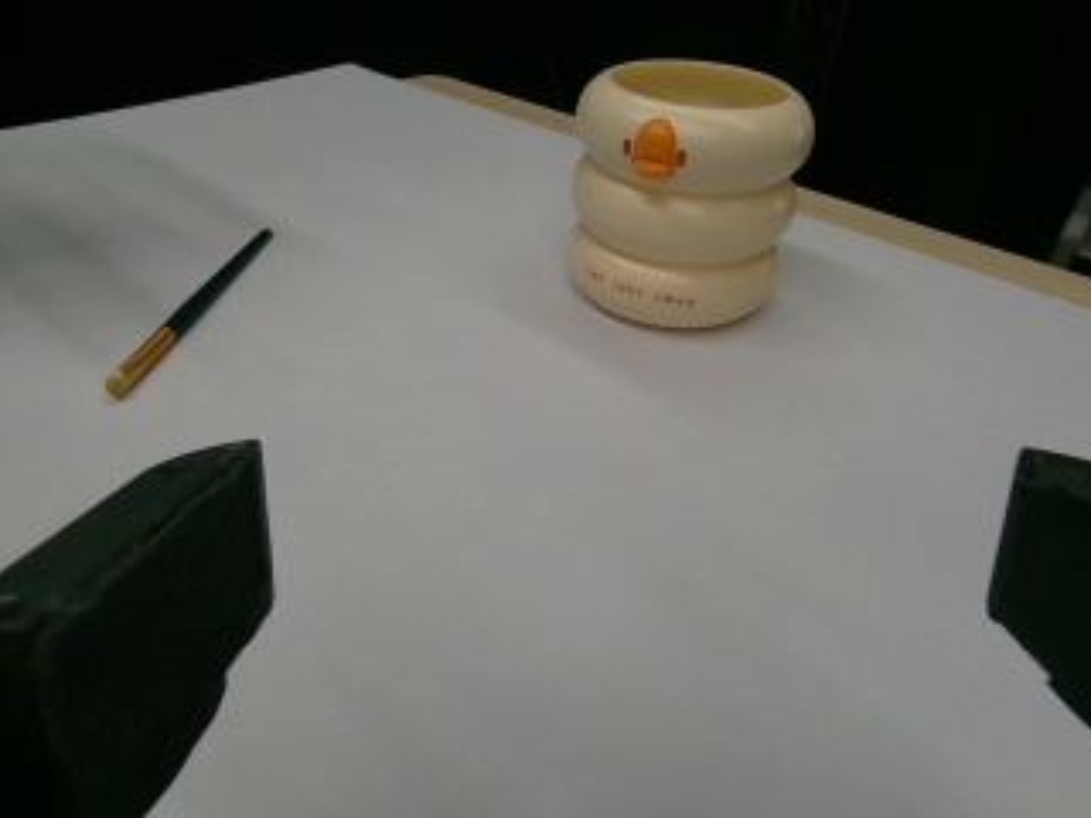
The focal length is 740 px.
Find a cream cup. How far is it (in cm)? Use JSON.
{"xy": [693, 127], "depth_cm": 28.6}
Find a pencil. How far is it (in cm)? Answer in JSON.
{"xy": [127, 376], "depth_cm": 29.2}
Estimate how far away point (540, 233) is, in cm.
42.1
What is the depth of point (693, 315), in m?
0.333
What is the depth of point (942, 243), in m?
0.477
